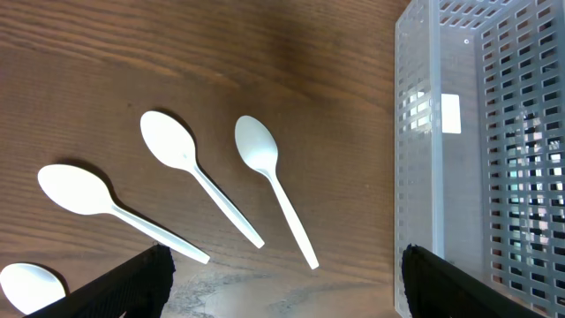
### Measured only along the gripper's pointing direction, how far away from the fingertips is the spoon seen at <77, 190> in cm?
About 15.2 centimeters.

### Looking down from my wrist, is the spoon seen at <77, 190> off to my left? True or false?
True.

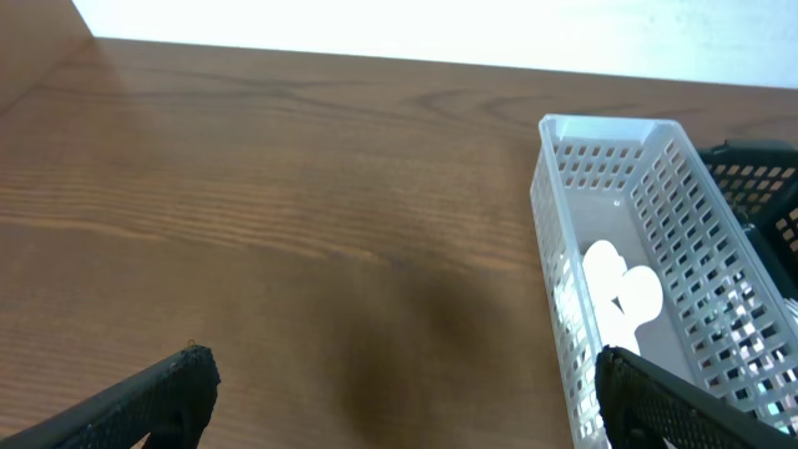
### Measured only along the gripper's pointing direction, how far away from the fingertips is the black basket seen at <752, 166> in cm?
About 27.0 centimeters.

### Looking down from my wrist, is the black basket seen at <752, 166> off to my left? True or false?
False.

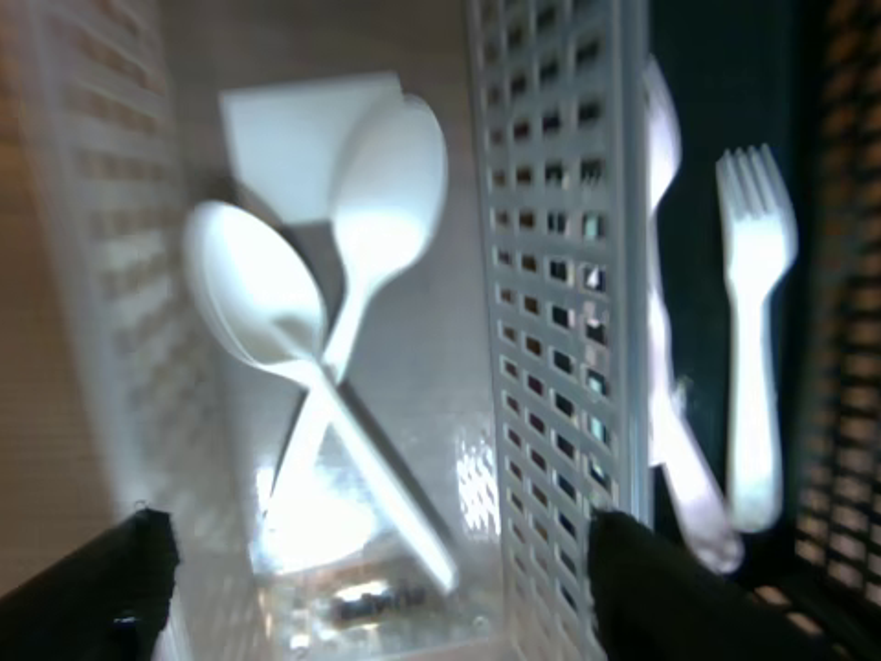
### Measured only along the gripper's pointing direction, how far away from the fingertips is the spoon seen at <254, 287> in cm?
About 12.3 centimeters.

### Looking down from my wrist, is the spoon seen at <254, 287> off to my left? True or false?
True.

